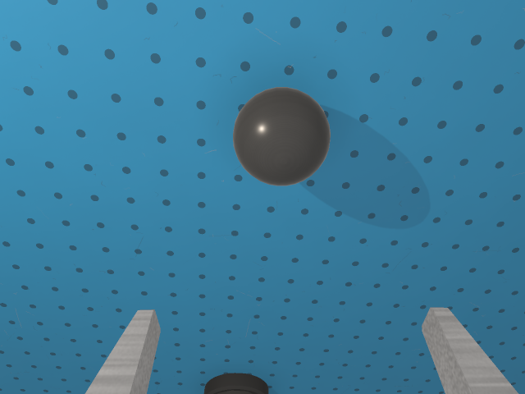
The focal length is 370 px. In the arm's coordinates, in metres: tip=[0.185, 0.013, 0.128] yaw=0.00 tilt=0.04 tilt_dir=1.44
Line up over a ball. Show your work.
Ball: at (281, 136)
Where the gripper would land: (275, 138)
Gap right in the picture ~ 0.004 m
Gap up in the picture ~ 0.001 m
Picture right, in the arm's axes = (cos(yaw), sin(yaw)) = (cos(0.00), sin(0.00)) = (1.000, 0.000)
Picture up, in the arm's axes = (-sin(yaw), cos(yaw)) = (0.000, 1.000)
Move = gap right * picture right + gap up * picture up = 0.004 * (1.000, 0.000) + 0.001 * (0.000, 1.000) = (0.004, 0.001) m
Target = tip + move = (0.185, 0.013) + (0.004, 0.001) = (0.189, 0.014) m
Length of the move = sqrt(0.004**2 + 0.001**2) = 0.004 m
Lined up already (within 0.02 m)? 0.004 < 0.02, so yes
